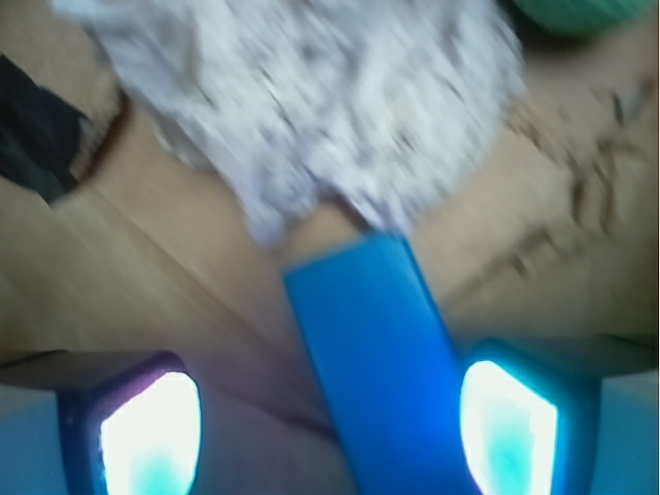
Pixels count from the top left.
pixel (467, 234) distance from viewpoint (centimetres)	8
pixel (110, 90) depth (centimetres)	8
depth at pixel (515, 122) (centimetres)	8
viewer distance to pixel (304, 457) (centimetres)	9
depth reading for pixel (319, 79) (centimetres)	6
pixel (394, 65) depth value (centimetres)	6
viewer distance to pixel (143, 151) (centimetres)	9
